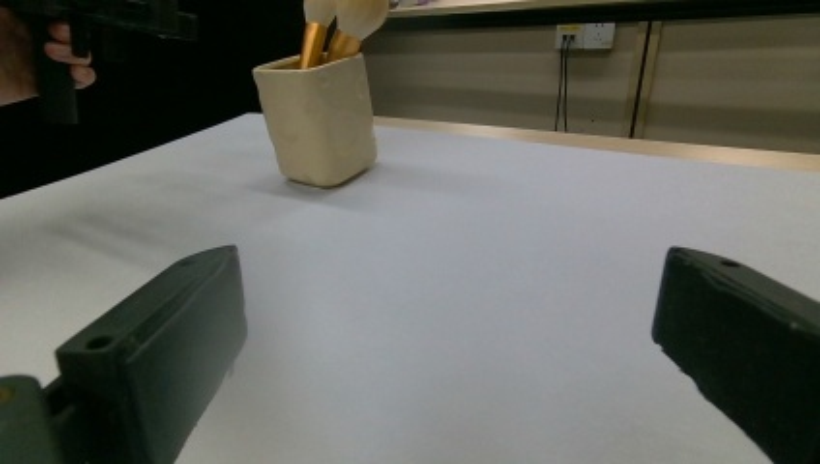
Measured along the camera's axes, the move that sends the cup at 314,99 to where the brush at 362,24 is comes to 40 mm right, 65 mm up and 4 mm forward.
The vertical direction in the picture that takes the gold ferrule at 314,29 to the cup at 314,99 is down.
